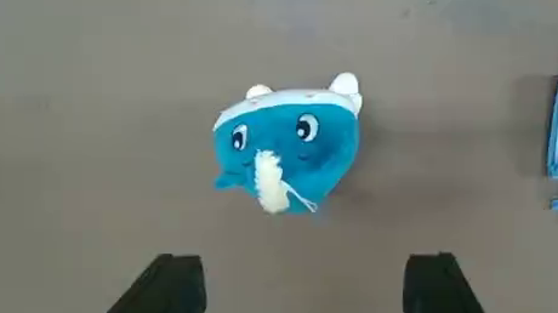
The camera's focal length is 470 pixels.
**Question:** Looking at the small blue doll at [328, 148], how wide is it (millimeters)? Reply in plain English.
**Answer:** In reality, the small blue doll at [328, 148] is 133 millimetres wide.

